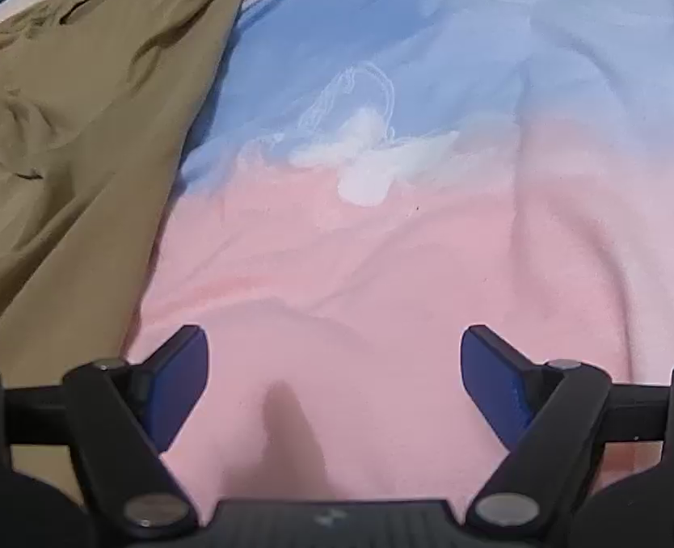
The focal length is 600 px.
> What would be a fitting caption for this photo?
An open robot gripper hovers over soft fabric in pink, blue and olive-brown.
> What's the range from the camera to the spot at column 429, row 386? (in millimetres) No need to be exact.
189 mm
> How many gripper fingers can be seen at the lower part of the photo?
Two gripper fingers can be seen.
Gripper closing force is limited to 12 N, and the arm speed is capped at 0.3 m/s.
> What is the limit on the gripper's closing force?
12 N
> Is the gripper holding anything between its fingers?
No, it's empty.
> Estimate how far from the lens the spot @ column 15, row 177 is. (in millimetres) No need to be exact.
349 mm
